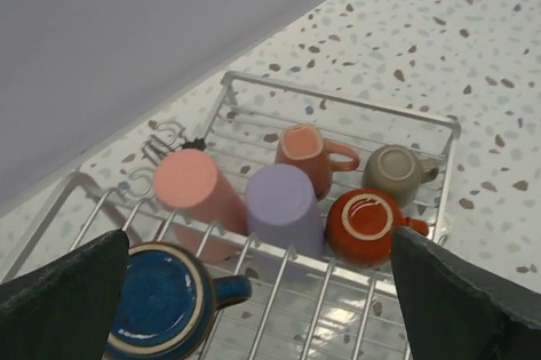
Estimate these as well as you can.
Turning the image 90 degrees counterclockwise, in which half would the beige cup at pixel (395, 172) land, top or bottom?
Top
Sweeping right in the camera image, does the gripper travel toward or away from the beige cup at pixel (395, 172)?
Toward
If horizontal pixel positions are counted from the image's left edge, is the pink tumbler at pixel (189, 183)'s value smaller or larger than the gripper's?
Smaller
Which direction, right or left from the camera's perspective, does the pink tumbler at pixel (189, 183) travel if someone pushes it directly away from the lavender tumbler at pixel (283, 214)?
Left
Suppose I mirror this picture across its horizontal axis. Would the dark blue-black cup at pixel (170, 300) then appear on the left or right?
Left
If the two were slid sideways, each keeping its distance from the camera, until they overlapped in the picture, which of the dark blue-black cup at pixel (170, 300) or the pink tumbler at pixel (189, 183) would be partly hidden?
The pink tumbler
